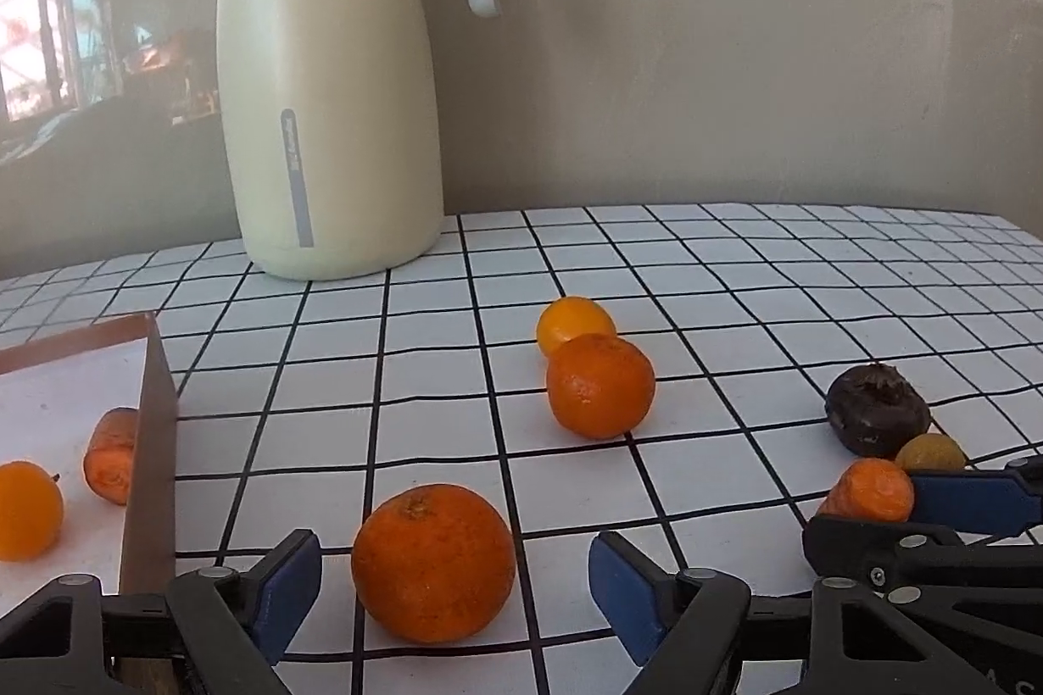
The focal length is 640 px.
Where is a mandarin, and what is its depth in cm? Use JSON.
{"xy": [433, 564], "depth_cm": 14.8}
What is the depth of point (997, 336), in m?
0.274
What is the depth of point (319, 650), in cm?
16.0
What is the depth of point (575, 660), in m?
0.153
